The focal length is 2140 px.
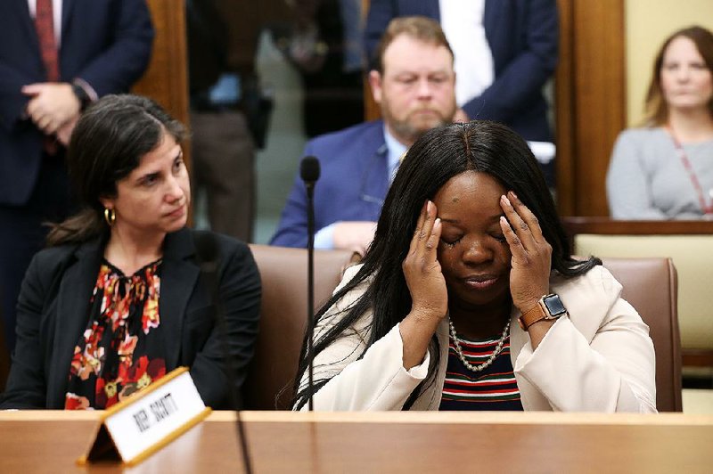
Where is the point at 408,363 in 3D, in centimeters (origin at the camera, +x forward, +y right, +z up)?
(391, 10, -23)

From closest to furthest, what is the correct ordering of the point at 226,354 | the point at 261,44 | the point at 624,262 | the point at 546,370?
the point at 226,354 < the point at 546,370 < the point at 624,262 < the point at 261,44

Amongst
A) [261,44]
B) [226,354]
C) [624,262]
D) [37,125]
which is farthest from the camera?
[261,44]

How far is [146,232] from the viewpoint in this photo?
18.0 ft

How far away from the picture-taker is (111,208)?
217 inches

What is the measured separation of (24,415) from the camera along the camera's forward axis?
10.8ft

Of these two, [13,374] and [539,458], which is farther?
[13,374]

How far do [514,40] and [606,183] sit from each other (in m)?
0.75

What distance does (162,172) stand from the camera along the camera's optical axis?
5418mm

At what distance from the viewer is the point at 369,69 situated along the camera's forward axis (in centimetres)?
829

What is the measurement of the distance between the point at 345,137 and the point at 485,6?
1167 millimetres

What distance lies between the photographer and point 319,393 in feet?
12.9

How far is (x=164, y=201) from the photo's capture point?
17.7ft

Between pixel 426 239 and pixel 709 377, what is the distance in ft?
6.44

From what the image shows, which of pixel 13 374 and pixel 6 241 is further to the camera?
pixel 6 241

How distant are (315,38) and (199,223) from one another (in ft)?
3.34

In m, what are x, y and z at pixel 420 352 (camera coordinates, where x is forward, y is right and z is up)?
(3.93, 0.12, -0.21)

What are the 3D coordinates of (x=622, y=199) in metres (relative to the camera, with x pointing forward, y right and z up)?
(7.87, 0.98, 0.14)

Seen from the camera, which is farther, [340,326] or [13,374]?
[13,374]

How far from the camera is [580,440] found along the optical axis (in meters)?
2.89

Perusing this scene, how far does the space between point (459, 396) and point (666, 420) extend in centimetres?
108

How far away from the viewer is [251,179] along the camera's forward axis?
31.9ft

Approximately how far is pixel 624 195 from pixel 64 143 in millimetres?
2053
